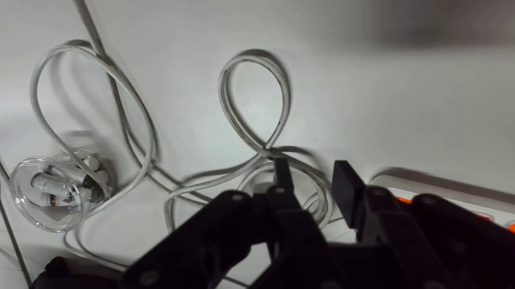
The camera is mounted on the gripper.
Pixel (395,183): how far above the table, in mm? approximately 28 mm
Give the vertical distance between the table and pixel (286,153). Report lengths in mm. approximately 0 mm
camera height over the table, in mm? approximately 371 mm
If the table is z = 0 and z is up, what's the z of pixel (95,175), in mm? approximately 25 mm
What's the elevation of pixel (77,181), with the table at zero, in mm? approximately 46 mm
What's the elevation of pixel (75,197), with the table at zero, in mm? approximately 52 mm
